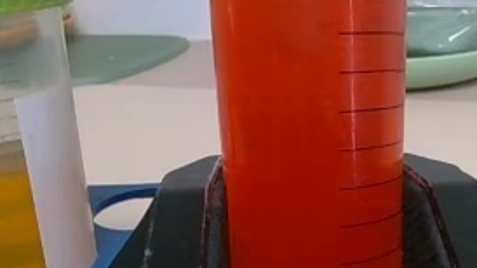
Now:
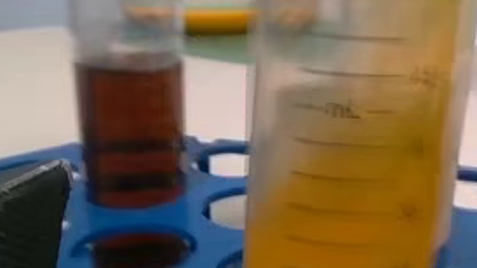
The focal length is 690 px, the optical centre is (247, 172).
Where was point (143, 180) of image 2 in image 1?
out of view
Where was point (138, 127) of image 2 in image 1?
out of view
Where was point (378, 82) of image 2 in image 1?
moved
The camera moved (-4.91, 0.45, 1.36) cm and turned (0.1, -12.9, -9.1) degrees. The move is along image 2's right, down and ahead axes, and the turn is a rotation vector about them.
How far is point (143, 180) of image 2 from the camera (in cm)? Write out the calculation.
In image 1: out of view, so can't triangulate
Depth ≈ 18.0 cm
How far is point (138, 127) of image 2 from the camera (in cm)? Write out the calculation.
In image 1: out of view, so can't triangulate
Depth ≈ 17.6 cm
